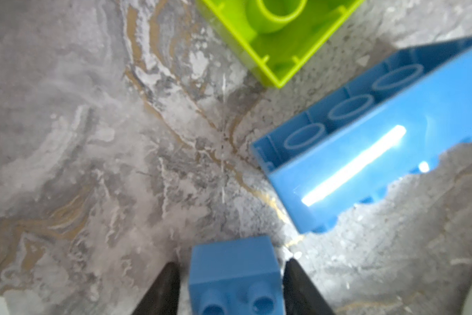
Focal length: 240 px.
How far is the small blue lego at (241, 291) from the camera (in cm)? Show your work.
Actual size ≈ 3.0 cm
Edges: (190, 295), (281, 289)
Apparent size = √((281 - 190)² + (295 - 289)²) = 91 px
Depth = focal length · actual size / apparent size = 240 · 3.0 / 91 = 7.9 cm
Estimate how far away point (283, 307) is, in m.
0.078
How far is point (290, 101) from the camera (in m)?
0.086
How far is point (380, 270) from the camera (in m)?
0.105
